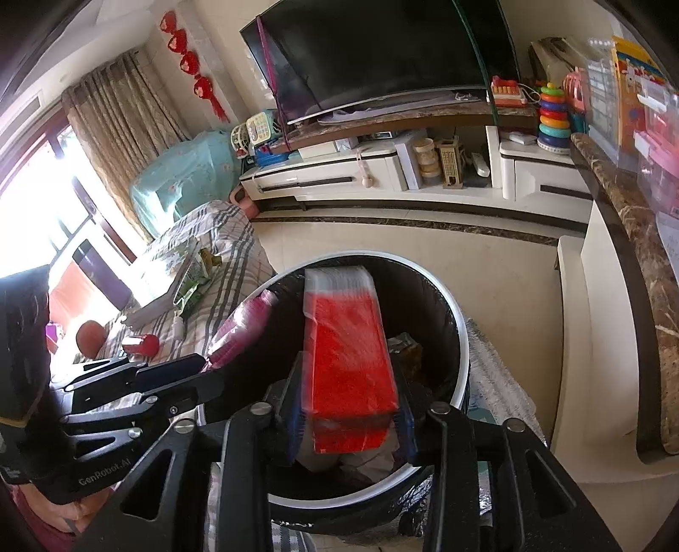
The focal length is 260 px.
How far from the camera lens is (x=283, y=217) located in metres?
1.510

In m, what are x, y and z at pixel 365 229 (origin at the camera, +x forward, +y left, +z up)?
(1.131, -0.091, 0.272)

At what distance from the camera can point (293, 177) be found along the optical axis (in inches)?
50.19

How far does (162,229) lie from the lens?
5.252 ft

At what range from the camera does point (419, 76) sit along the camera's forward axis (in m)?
0.736

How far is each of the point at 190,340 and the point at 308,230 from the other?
110.8 centimetres

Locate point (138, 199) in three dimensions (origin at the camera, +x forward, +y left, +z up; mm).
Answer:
(1541, 1675, 745)

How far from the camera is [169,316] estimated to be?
0.329 meters

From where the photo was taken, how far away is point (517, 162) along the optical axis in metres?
0.638

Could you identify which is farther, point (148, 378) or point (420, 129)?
point (420, 129)

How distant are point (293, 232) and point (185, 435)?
4.445ft

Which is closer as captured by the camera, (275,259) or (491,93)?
(491,93)

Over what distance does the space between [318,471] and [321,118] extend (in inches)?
56.38

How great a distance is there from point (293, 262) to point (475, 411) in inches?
39.77

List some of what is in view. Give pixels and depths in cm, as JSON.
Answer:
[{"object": "red pack", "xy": [348, 361], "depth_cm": 10.2}]

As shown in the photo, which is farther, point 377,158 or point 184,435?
point 377,158

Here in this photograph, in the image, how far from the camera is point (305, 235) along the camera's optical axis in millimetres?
1283

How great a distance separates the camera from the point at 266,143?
1295mm
